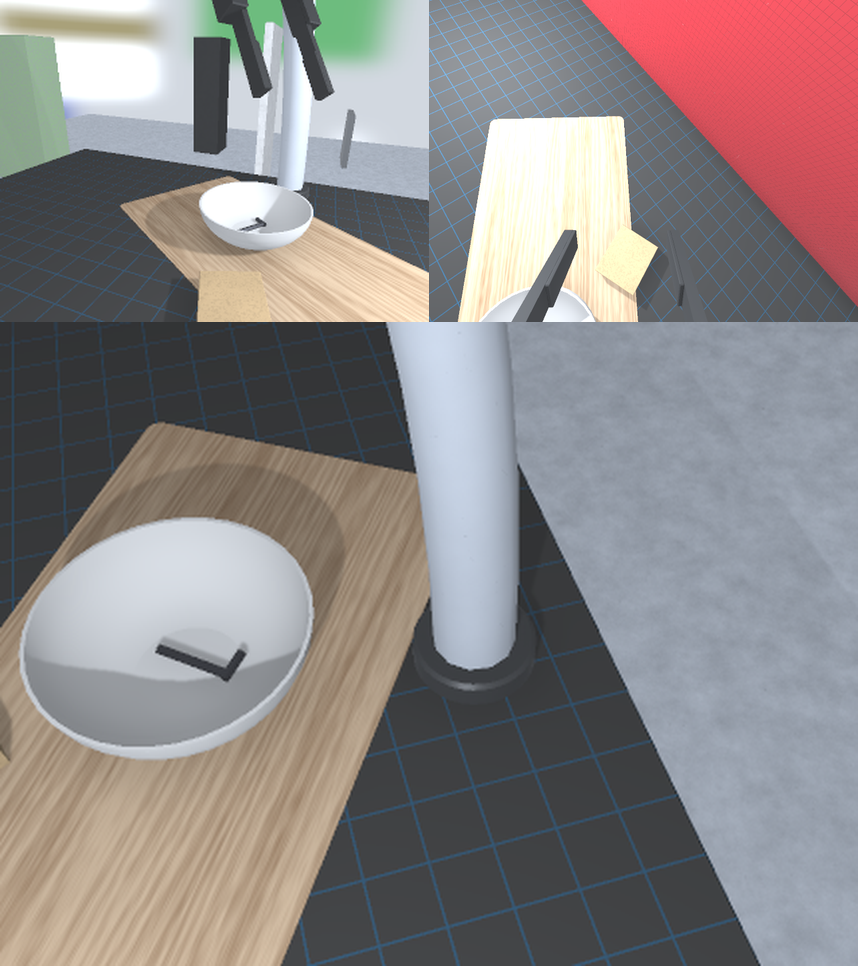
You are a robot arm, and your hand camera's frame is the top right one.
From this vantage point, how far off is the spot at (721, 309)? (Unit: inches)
14.6 inches
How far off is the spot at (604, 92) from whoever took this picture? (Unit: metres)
0.493 metres
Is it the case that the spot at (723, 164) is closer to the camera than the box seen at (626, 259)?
no
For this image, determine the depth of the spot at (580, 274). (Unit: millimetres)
362 millimetres
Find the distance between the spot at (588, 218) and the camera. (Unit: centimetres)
39.4 centimetres
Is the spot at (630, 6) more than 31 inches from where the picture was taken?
no
